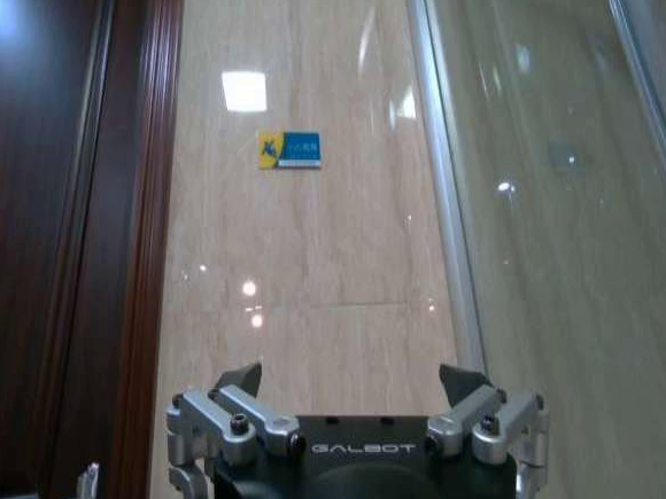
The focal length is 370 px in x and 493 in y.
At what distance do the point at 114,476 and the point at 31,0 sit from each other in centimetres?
86.6

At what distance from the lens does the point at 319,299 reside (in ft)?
2.16

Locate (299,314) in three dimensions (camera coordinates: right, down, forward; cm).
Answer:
(-5.7, 8.4, 64.6)

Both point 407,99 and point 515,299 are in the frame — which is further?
point 407,99

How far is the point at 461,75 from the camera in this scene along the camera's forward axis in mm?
791

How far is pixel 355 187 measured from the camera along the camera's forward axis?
73.4 centimetres

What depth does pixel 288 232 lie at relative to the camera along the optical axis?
0.69 metres

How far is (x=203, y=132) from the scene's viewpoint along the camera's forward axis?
725 mm

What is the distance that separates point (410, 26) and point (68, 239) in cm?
81.2

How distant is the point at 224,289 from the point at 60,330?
0.32 m

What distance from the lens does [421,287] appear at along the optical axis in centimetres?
69.1

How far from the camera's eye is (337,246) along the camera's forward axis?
69.3cm

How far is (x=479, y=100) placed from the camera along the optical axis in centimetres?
74.4

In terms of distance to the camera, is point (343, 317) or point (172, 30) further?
point (172, 30)

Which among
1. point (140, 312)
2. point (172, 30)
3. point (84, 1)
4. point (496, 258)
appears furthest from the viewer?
point (84, 1)

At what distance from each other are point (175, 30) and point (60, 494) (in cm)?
67.8

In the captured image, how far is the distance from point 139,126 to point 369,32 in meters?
0.51

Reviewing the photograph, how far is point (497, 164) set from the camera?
0.70 metres

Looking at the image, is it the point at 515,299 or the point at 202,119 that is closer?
the point at 515,299

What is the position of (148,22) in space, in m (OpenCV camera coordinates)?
(-0.382, -0.354, 0.770)

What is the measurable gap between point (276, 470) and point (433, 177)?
27.51 inches

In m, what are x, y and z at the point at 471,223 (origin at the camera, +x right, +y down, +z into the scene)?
(0.260, -0.037, 0.695)

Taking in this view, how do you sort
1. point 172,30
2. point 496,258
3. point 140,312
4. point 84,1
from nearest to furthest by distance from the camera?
point 140,312, point 496,258, point 172,30, point 84,1
